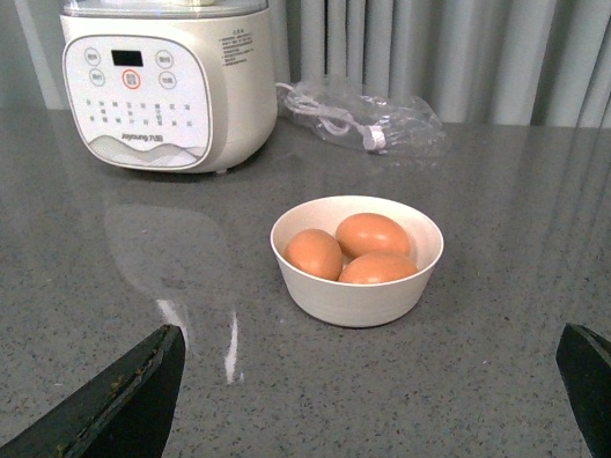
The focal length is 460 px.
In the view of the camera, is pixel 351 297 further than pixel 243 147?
No

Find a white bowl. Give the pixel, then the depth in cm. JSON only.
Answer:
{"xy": [353, 298], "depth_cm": 28.2}

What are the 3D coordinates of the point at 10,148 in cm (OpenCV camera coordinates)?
(-39.0, -10.6, 62.3)

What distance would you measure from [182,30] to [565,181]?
0.440 m

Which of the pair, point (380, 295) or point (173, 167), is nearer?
point (380, 295)

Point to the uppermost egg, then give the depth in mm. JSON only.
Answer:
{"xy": [373, 233], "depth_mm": 341}

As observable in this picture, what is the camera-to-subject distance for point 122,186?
1.678 feet

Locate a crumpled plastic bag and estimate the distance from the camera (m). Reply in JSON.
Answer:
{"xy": [358, 118], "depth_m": 0.633}

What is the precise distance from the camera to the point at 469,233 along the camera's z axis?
0.416 metres

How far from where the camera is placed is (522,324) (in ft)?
1.010

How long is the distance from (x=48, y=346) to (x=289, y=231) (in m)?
0.175

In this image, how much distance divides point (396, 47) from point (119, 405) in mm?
682

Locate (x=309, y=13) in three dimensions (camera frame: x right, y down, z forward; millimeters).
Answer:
(6, -307, 656)

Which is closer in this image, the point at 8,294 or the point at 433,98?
the point at 8,294

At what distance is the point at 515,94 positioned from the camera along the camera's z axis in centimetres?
68.7

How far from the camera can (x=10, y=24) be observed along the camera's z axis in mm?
735

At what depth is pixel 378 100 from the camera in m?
0.624

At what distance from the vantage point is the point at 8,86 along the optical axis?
0.795 m

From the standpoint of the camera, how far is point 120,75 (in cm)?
45.0

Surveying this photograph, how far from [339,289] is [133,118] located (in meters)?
0.309
